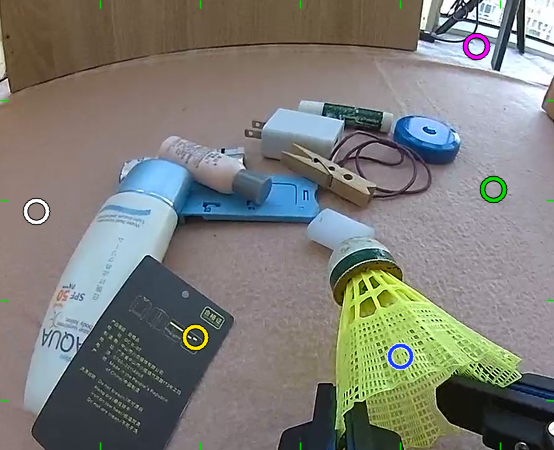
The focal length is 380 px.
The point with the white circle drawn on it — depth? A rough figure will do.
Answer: ~9 inches.
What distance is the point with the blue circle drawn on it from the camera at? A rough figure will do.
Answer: ~4 inches.
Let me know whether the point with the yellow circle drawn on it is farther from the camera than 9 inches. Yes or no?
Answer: No.
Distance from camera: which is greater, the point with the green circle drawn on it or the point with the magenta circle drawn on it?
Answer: The point with the magenta circle drawn on it.
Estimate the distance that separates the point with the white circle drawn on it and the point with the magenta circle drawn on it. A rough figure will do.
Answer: ~24 inches.
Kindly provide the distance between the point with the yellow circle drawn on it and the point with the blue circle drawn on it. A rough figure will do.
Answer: ~4 inches.
